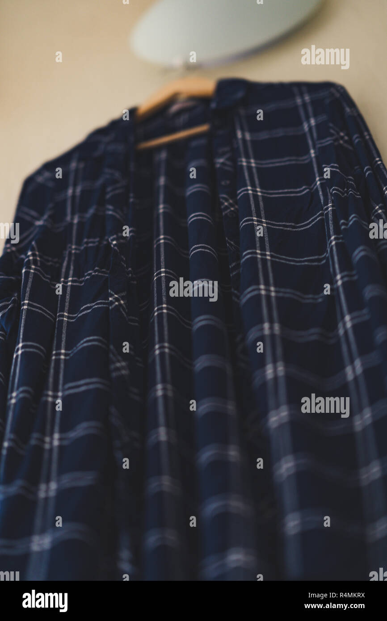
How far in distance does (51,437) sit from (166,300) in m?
0.31

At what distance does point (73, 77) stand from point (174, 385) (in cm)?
110

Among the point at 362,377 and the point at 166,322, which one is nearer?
the point at 362,377

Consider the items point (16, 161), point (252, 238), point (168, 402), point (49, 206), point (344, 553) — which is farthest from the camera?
point (16, 161)

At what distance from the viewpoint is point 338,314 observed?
85cm

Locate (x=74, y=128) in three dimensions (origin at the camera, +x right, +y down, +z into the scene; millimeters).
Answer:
(-337, -518, 1410)

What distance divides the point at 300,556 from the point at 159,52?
50.7 inches

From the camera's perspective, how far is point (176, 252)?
1015mm

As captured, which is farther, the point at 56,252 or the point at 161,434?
the point at 56,252

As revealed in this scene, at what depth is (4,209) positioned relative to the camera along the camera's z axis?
1.29 m

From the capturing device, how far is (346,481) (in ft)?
2.33

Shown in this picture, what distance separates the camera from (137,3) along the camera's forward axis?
1525 mm

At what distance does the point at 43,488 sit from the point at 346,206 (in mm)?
723

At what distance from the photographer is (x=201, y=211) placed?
1018 mm

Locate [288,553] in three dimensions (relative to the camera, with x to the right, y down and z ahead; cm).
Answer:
(13, 32, 66)

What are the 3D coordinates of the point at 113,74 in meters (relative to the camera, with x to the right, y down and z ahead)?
(-0.24, -0.70, 1.47)

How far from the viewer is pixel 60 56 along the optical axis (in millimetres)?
1501

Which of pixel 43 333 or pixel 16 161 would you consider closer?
pixel 43 333

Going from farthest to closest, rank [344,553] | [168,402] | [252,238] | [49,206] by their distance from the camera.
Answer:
[49,206], [252,238], [168,402], [344,553]

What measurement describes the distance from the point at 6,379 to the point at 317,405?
0.56m

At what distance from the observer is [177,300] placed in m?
0.94

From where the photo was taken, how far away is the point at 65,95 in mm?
1459

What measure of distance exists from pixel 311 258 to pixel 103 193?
51 centimetres
